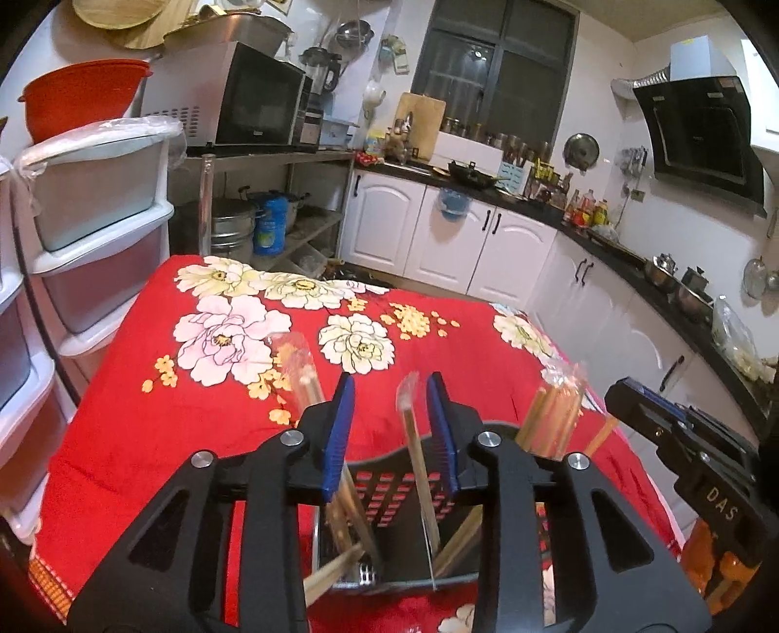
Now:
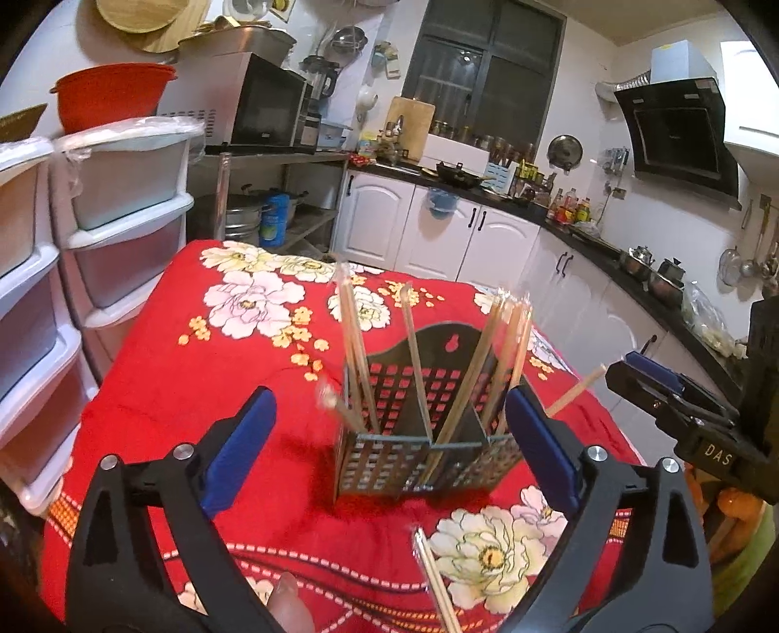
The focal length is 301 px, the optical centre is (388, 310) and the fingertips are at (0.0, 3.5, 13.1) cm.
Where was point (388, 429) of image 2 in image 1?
[381, 528]
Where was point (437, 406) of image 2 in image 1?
[444, 509]
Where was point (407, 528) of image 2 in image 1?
[404, 630]
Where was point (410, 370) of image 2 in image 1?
[411, 476]
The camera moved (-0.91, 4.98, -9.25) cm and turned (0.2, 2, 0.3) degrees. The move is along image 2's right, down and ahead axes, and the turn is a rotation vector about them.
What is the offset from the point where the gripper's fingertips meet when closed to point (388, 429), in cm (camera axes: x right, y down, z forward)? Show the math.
In image 1: (381, 528)
Lens distortion: too large to triangulate
Estimated depth: about 29.3 cm
Right of the camera: about 0.0 cm
Down from the camera: about 12.2 cm
From the fingertips = (right, down, depth) - fingertips = (0.0, 12.2, 29.3) - (0.0, 3.5, 13.1) = (0.0, 8.7, 16.2) cm
Between the fingers? no
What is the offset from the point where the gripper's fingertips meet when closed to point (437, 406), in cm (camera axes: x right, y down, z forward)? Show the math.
In image 1: (444, 509)
Lens distortion: too large to triangulate
Estimated depth: about 28.5 cm
Right of the camera: about 4.9 cm
Down from the camera: about 9.5 cm
From the fingertips = (right, down, depth) - fingertips = (4.9, 9.5, 28.5) - (0.0, 3.5, 13.1) = (4.9, 6.0, 15.4) cm
Between the fingers? no
